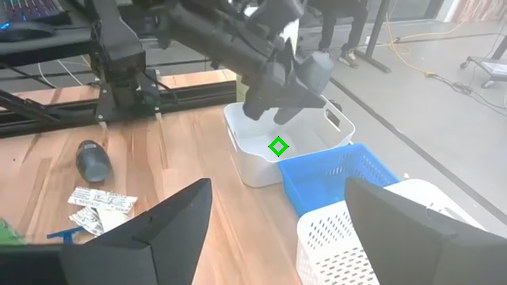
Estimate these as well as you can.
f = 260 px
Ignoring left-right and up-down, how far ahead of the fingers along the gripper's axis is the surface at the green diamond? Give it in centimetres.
approx. 36.4 cm
